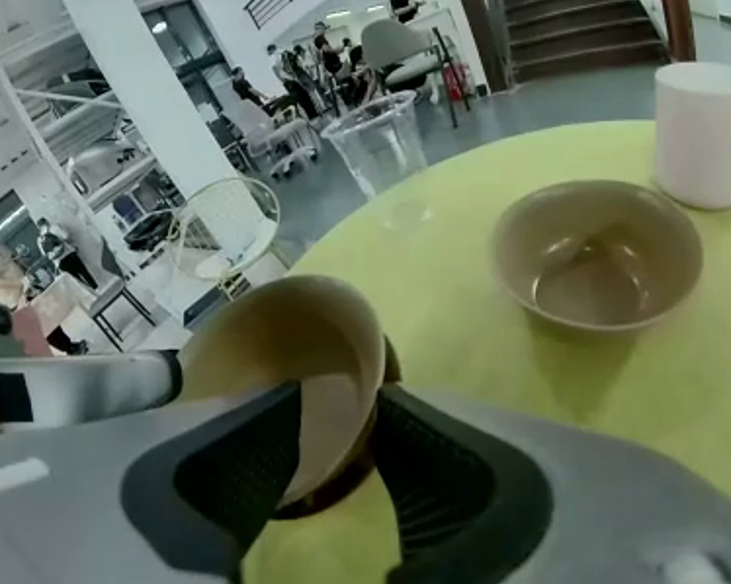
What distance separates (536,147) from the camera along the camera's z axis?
0.300m

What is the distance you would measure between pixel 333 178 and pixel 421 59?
40.55 inches

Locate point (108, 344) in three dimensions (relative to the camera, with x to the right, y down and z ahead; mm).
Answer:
(-2279, 571, 2129)

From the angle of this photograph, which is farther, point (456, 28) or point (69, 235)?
point (69, 235)

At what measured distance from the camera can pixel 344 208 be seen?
63.55 inches

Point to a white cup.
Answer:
(706,135)

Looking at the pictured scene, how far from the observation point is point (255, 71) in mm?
5217

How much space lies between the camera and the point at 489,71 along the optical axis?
172.2cm

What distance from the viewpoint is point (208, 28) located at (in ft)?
14.315

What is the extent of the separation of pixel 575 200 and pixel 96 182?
184.3cm

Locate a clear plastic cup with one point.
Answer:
(374, 163)

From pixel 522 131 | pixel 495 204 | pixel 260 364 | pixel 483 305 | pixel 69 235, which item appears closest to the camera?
pixel 260 364

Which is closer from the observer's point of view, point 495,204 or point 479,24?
point 495,204

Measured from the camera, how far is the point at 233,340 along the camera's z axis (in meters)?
0.142

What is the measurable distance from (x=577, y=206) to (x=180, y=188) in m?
1.609

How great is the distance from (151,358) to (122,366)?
13 millimetres

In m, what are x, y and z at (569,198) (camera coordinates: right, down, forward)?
(0.138, -0.057, 0.172)

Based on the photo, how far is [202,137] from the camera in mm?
1202

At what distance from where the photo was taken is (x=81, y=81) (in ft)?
2.705
